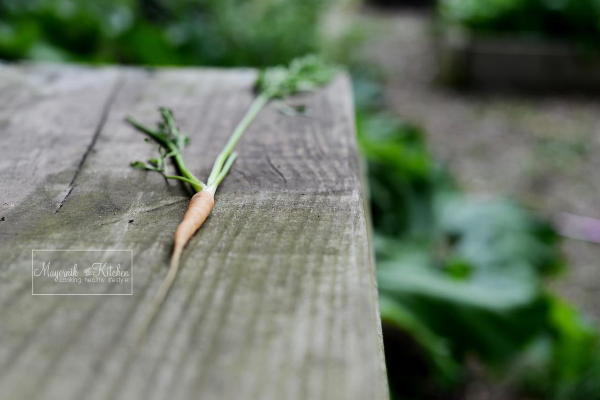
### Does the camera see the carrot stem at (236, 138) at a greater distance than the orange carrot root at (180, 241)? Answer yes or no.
yes

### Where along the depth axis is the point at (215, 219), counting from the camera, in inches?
Depth: 13.1 in.

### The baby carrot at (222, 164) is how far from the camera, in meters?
0.374 m.

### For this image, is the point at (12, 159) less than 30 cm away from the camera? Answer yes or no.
no

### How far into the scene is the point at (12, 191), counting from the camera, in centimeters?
It's roughly 35.2 cm from the lens.

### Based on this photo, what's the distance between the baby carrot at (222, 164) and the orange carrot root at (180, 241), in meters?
About 0.073 m.

